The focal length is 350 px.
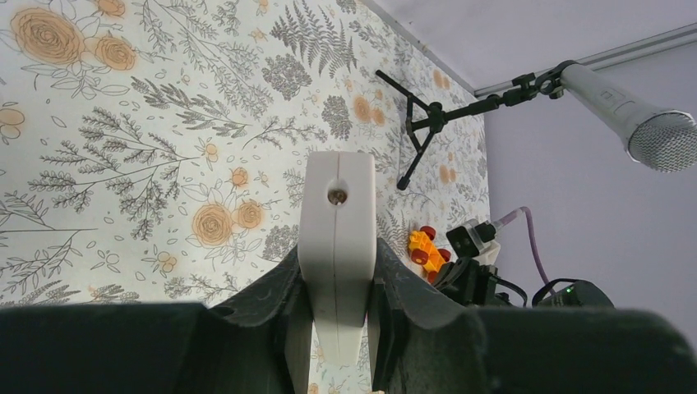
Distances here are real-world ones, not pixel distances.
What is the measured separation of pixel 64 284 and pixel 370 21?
20.65 inches

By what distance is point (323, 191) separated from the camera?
0.327 feet

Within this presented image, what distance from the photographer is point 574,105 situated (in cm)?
80.4

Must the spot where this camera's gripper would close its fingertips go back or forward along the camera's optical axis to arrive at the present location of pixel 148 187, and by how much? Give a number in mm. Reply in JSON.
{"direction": "forward", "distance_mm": 140}

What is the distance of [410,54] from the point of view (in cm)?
65.3

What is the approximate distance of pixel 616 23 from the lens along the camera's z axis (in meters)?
0.658

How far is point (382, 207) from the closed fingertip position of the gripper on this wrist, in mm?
388

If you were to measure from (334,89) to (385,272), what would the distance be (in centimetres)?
41.3

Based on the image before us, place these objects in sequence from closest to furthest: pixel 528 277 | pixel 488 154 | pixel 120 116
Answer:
pixel 120 116, pixel 528 277, pixel 488 154

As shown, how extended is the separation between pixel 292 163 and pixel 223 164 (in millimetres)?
87

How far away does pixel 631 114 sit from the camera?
0.314 metres

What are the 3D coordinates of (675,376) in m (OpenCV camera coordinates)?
(0.028, 0.015, 0.031)

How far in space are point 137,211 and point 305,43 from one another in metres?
0.289

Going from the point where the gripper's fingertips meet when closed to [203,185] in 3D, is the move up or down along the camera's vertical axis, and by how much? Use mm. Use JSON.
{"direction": "up", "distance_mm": 33}

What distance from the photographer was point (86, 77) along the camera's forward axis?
0.264m

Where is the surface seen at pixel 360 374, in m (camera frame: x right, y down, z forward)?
(0.013, 0.227, 0.459)

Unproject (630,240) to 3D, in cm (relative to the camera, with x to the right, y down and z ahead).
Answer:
(57.1, 8.2, 71.1)

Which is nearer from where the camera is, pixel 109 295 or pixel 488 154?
pixel 109 295

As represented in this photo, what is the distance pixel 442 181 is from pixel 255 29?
44.9 cm

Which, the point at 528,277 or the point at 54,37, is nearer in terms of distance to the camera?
the point at 54,37

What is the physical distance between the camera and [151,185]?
11.44 inches

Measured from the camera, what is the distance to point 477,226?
424 mm

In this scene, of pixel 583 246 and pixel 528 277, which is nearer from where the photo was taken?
pixel 583 246

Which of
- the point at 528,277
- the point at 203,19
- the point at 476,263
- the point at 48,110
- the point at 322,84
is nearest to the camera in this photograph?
the point at 48,110

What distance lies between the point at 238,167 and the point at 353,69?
255 mm

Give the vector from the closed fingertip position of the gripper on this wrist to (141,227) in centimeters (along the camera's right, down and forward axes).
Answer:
(-16.5, 0.3, 13.2)

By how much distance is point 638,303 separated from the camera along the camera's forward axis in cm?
69.1
